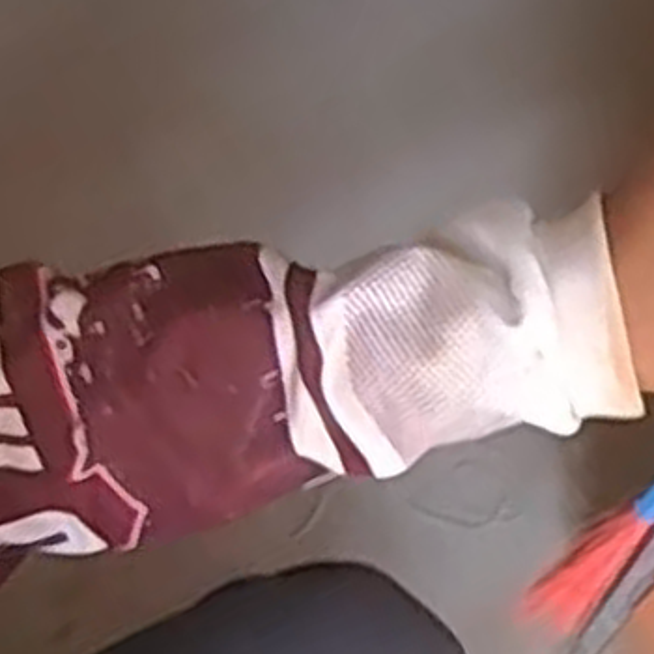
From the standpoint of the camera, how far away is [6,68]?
64.46 inches

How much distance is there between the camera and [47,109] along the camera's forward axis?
5.321 feet

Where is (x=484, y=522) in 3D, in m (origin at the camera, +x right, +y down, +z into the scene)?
(0.118, 0.145, 0.995)

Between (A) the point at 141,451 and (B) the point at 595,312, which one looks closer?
(B) the point at 595,312

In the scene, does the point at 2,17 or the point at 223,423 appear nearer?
the point at 223,423

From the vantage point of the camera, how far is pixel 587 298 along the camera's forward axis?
37.1 cm

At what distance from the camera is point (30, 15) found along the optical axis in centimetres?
158.5

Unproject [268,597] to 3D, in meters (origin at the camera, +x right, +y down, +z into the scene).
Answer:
(-0.030, 0.138, 0.688)

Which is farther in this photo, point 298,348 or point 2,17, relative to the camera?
point 2,17

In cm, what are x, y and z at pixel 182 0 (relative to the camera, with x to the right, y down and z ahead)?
(-15.4, -34.8, 144.3)

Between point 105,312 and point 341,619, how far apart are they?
30.6 cm

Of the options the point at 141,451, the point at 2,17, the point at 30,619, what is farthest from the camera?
the point at 2,17

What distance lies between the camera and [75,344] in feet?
1.340

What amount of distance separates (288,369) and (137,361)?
46mm

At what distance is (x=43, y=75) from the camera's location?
160.3 centimetres

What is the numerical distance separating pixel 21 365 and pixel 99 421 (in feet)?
0.095

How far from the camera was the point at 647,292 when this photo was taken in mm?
365

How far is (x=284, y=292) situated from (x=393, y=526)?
61.7 cm

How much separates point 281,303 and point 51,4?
1.248m

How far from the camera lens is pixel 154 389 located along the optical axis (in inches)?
15.74

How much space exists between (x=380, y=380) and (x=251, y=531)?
0.616 metres

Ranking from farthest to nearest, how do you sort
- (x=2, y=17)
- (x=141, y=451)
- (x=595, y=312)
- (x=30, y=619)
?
(x=2, y=17), (x=30, y=619), (x=141, y=451), (x=595, y=312)

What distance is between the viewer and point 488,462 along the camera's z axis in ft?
3.259
